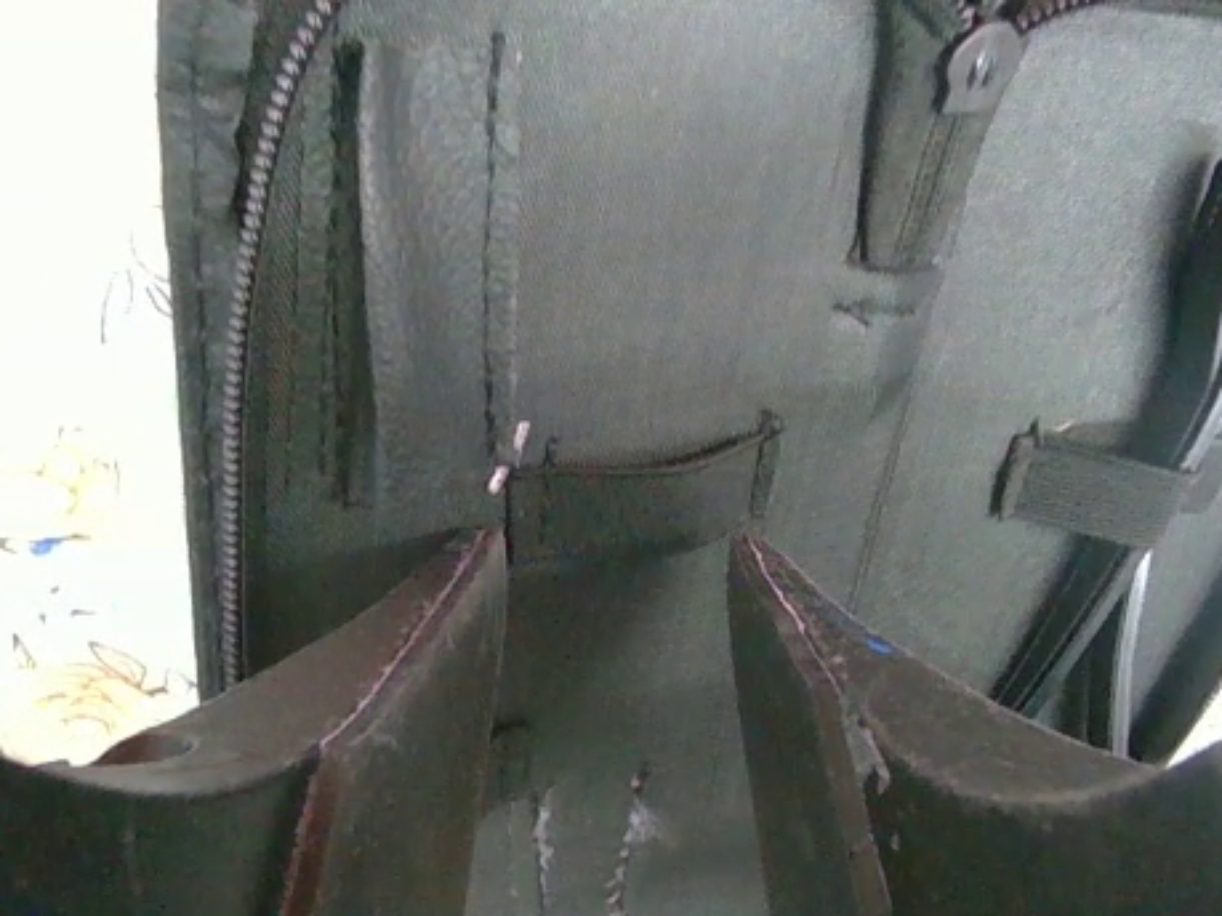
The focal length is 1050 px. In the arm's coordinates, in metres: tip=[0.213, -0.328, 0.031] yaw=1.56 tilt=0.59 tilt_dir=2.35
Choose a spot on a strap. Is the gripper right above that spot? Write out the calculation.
Strap: at (1066, 485)
Where the gripper would land: (584, 519)
Gap right in the picture ≈ 0.086 m
Gap up in the picture ≈ -0.008 m, after correcting for the viewing angle (in raw pixels, the point is above the landing spot)
Picture right, in the arm's axes = (cos(yaw), sin(yaw)) = (cos(1.56), sin(1.56)) = (0.011, 1.000)
Picture up, in the arm's axes = (-sin(yaw), cos(yaw)) = (-1.000, 0.011)
Move = gap right × picture right + gap up × picture up = 0.086 × (0.011, 1.000) + (-0.008) × (-1.000, 0.011) = (0.009, 0.086) m
New position = tip + move = (0.213, -0.328) + (0.009, 0.086) = (0.222, -0.242) m
Length of the move = √(0.009² + 0.086²) = 0.086 m
Lined up (within 0.02 m)? 0.086 ≥ 0.02, so no
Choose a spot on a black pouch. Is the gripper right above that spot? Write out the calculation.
Black pouch: at (648, 195)
Where the gripper would land: (584, 519)
Gap right in the picture ≈ 0.009 m
Gap up in the picture ≈ 0.049 m
Picture right, in the arm's axes = (cos(yaw), sin(yaw)) = (cos(1.56), sin(1.56)) = (0.011, 1.000)
Picture up, in the arm's axes = (-sin(yaw), cos(yaw)) = (-1.000, 0.011)
Move = gap right × picture right + gap up × picture up = 0.009 × (0.011, 1.000) + 0.049 × (-1.000, 0.011) = (-0.049, 0.010) m
New position = tip + move = (0.213, -0.328) + (-0.049, 0.010) = (0.164, -0.318) m
Length of the move = √((-0.049)² + 0.010²) = 0.050 m
Lined up (within 0.02 m)? 0.050 ≥ 0.02, so no
